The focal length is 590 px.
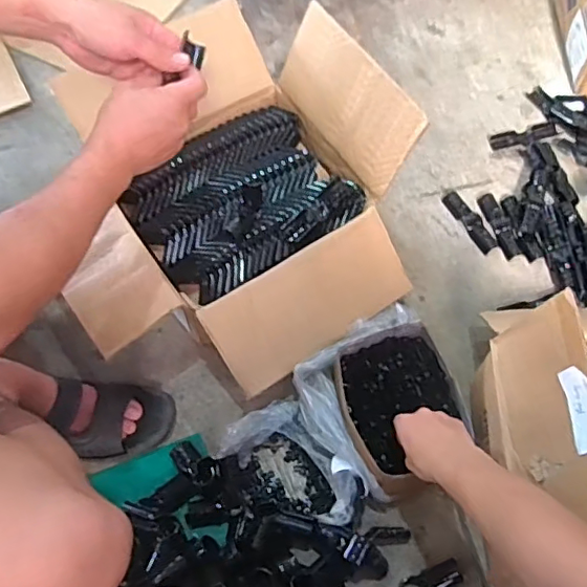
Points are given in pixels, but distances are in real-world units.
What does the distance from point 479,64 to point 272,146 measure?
0.50 metres

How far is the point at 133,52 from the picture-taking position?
0.68 meters

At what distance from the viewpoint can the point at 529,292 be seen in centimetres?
93.8

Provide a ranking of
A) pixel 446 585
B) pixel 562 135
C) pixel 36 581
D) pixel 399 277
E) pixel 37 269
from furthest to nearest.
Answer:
pixel 562 135, pixel 399 277, pixel 446 585, pixel 37 269, pixel 36 581

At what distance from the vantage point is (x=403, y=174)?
3.479 feet

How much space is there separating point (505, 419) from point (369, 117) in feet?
1.50

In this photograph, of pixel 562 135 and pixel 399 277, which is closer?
pixel 399 277

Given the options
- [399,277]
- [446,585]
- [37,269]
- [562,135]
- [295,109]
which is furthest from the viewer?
[562,135]

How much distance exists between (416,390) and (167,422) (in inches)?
13.97

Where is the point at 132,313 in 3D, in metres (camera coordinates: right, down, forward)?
(-0.212, 0.031, 0.784)

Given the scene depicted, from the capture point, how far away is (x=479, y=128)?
1.12 m

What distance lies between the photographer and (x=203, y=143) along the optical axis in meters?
0.97

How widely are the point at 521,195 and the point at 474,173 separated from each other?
3.68 inches

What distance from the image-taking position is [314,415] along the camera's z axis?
771mm

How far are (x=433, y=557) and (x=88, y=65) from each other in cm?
73.3

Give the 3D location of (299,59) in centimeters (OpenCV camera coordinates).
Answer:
(1.0, -33.6, 92.3)

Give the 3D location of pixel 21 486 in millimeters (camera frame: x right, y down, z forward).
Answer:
(-200, 143, 420)

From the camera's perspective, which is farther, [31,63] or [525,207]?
[31,63]

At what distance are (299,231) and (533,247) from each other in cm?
39.6

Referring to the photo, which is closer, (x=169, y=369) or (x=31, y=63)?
(x=169, y=369)

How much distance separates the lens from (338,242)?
82.6cm

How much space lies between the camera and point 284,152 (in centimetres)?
94.6

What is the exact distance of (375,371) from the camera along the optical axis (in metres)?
0.81
